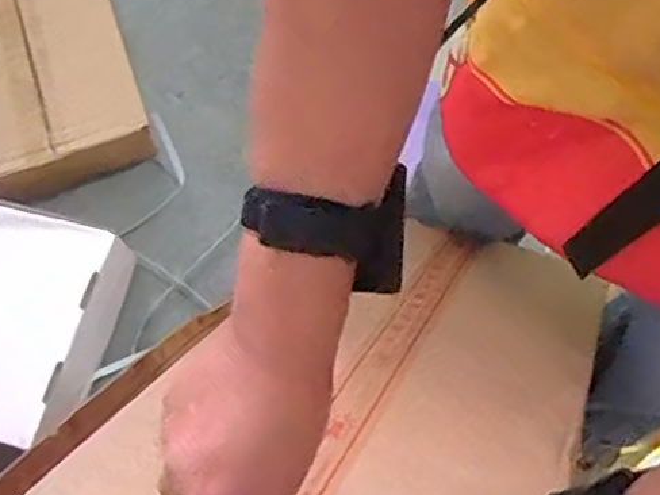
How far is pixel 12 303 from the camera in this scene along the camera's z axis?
38.69 inches

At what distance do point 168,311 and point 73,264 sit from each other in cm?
15.0

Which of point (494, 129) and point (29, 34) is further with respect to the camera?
point (29, 34)

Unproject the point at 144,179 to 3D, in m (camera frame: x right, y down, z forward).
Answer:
(-0.268, -0.099, 1.109)

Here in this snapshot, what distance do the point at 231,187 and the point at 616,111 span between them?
678mm

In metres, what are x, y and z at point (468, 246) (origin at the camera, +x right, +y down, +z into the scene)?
(0.150, -0.002, 0.853)

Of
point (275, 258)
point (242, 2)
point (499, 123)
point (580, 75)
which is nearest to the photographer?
point (275, 258)

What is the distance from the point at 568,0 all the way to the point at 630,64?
0.186ft

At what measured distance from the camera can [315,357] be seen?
37.0cm

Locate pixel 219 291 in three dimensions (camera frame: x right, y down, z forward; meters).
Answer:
(-0.151, 0.059, 1.067)

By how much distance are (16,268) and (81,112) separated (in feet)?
0.784

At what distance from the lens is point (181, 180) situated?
1.104 m

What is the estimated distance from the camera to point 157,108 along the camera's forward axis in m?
1.131

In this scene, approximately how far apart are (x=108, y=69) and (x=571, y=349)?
791mm

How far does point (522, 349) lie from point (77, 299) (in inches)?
21.81

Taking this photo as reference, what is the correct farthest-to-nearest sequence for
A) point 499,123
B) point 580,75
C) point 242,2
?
point 242,2
point 499,123
point 580,75

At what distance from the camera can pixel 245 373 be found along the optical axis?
36.6 centimetres

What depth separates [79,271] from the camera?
3.225 ft

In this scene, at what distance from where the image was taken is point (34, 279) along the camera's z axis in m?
0.992

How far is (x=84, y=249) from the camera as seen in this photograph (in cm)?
99.6

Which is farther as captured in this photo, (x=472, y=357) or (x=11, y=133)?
(x=11, y=133)

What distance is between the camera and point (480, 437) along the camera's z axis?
22.98 inches

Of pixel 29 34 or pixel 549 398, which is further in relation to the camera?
pixel 29 34
